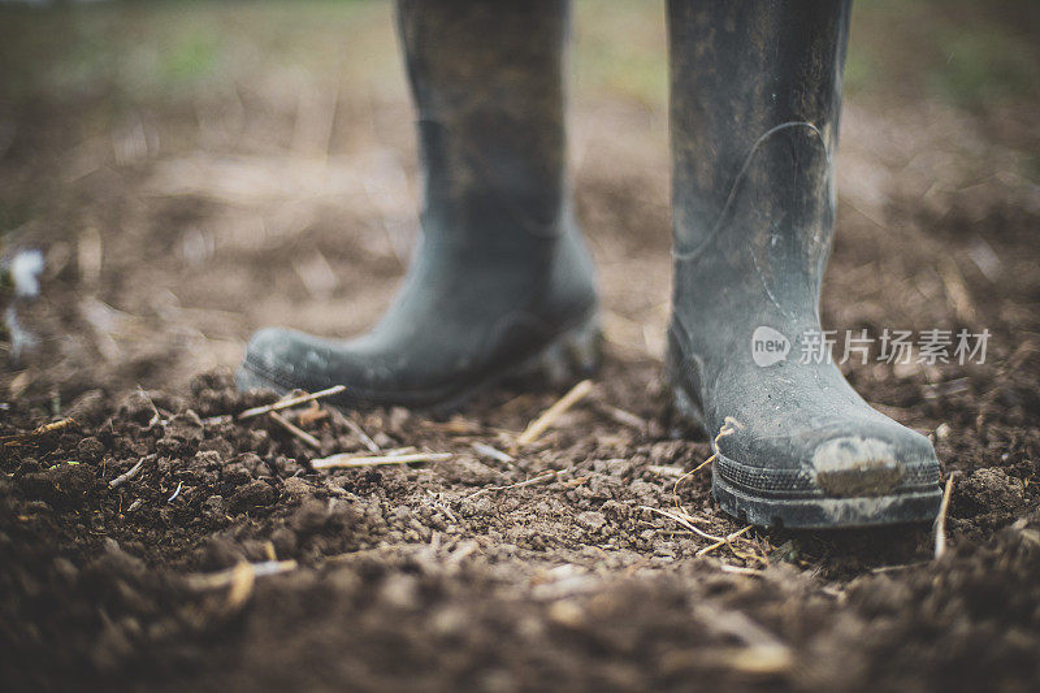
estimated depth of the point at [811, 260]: 48.7 centimeters
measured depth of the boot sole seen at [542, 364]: 63.7 centimeters
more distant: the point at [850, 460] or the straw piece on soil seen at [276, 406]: The straw piece on soil seen at [276, 406]
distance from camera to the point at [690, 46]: 48.3 centimeters
